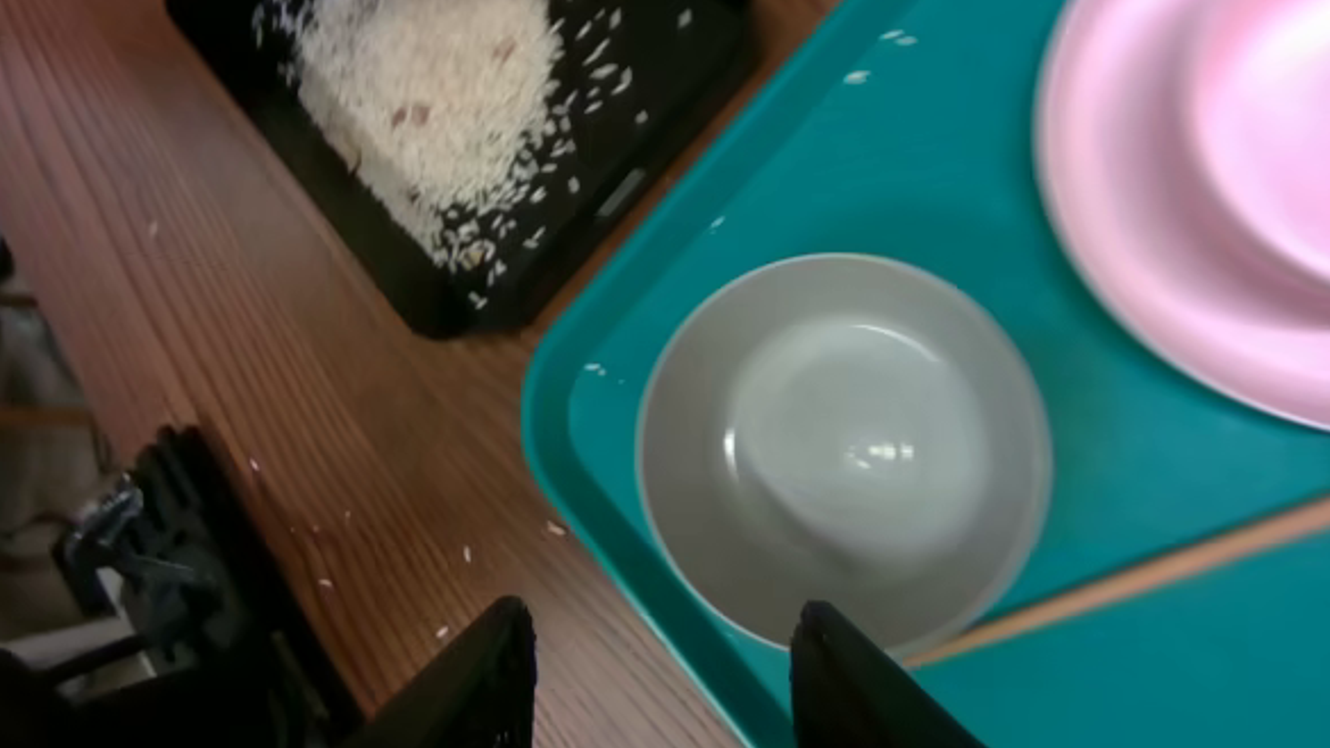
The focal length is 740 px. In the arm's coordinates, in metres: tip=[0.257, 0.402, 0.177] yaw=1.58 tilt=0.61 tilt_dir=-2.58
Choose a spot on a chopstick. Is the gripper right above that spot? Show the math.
Chopstick: pixel (1212, 546)
Going straight down, the gripper lands at: (834, 506)
Gap right in the image: about 0.112 m
Gap up in the image: about -0.008 m
Image right, in the arm's axes = (cos(yaw), sin(yaw)) = (cos(1.58), sin(1.58)) = (-0.009, 1.000)
Image up, in the arm's axes = (-sin(yaw), cos(yaw)) = (-1.000, -0.009)
Move = gap right * image right + gap up * image up = 0.112 * (-0.009, 1.000) + (-0.008) * (-1.000, -0.009) = (0.007, 0.112) m
New position = tip + move = (0.257, 0.402) + (0.007, 0.112) = (0.264, 0.514) m
Length of the move = sqrt(0.007^2 + 0.112^2) = 0.112 m
Lined up (within 0.02 m)? 0.112 >= 0.02, so no
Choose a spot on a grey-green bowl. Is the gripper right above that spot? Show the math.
Grey-green bowl: pixel (844, 453)
Going straight down, the gripper lands at: (834, 506)
Gap right in the image: about 0.003 m
Gap up in the image: about 0.019 m
Image right, in the arm's axes = (cos(yaw), sin(yaw)) = (cos(1.58), sin(1.58)) = (-0.009, 1.000)
Image up, in the arm's axes = (-sin(yaw), cos(yaw)) = (-1.000, -0.009)
Move = gap right * image right + gap up * image up = 0.003 * (-0.009, 1.000) + 0.019 * (-1.000, -0.009) = (-0.019, 0.003) m
New position = tip + move = (0.257, 0.402) + (-0.019, 0.003) = (0.238, 0.405) m
Length of the move = sqrt((-0.019)^2 + 0.003^2) = 0.019 m
Lined up (within 0.02 m)? 0.019 < 0.02, so yes
